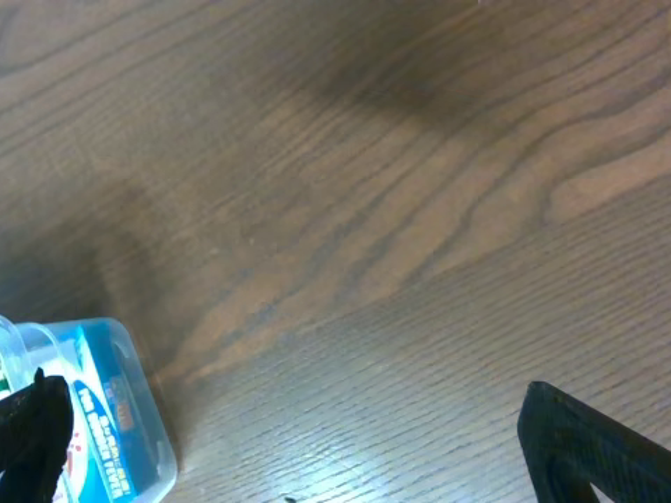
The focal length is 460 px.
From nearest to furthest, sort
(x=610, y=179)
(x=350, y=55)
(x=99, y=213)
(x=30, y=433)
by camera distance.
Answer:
(x=30, y=433)
(x=610, y=179)
(x=350, y=55)
(x=99, y=213)

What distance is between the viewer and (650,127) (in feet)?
0.770

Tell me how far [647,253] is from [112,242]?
0.975ft

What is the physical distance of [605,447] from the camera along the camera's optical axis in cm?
7.5

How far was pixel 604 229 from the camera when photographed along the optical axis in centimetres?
23.7

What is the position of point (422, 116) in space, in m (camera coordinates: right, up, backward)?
(0.047, 0.073, -0.251)

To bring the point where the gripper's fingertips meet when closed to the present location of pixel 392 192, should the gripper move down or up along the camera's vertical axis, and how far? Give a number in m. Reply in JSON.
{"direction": "up", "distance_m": 0.067}

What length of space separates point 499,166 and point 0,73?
13.06 inches

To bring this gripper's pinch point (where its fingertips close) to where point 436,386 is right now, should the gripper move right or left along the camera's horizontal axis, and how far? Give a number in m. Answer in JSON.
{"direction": "right", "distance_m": 0.062}

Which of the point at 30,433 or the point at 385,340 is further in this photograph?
the point at 385,340

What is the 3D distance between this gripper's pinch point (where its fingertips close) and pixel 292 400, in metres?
0.172

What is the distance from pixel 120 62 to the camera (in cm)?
27.9

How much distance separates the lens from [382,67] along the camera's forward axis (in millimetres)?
255

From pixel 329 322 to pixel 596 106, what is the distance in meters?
0.176

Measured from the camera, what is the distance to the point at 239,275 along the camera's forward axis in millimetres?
264

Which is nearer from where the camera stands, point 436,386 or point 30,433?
point 30,433

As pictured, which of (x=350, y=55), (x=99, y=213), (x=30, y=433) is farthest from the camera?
(x=99, y=213)

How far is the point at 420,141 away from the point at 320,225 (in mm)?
71

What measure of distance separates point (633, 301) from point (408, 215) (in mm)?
116

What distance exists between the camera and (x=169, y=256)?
271mm

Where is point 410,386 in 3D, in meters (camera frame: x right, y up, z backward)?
(0.040, -0.073, -0.249)

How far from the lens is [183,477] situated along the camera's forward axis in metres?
0.267

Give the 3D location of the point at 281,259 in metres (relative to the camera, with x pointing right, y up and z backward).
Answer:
(-0.031, -0.004, -0.261)

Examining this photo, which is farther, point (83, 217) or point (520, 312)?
point (83, 217)

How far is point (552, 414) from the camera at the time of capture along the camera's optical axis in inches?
3.48

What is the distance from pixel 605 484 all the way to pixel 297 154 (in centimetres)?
21.8

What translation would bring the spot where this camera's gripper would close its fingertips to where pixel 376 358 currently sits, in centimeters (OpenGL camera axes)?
(3.1, -2.4, -15.7)
